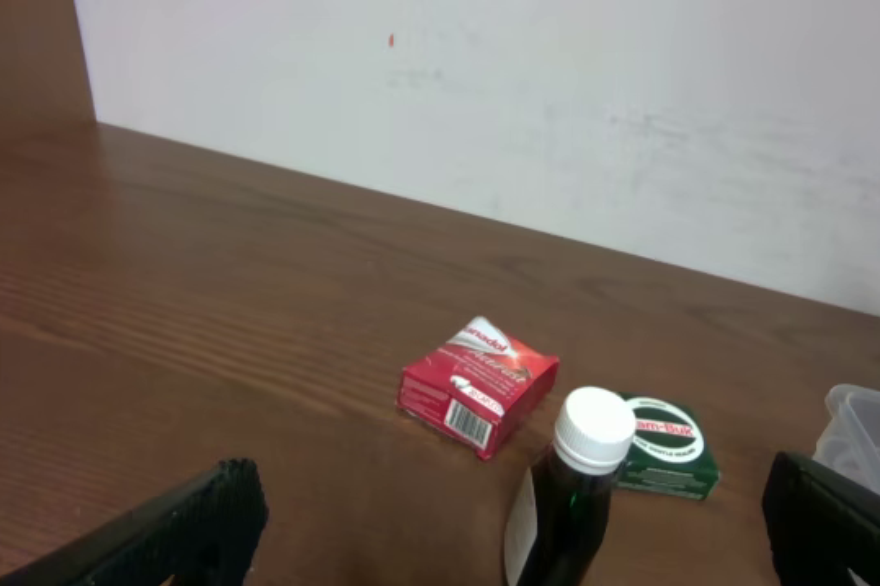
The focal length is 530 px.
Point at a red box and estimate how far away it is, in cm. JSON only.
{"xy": [474, 386], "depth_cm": 31.8}
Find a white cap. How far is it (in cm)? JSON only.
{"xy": [598, 418], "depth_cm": 20.4}
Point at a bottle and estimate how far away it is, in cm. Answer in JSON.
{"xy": [557, 516], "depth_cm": 21.6}
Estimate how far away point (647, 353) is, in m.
0.456
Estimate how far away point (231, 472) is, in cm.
8.6
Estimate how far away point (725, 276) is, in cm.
61.7
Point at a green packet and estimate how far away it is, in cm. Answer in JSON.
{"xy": [670, 467], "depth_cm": 31.4}
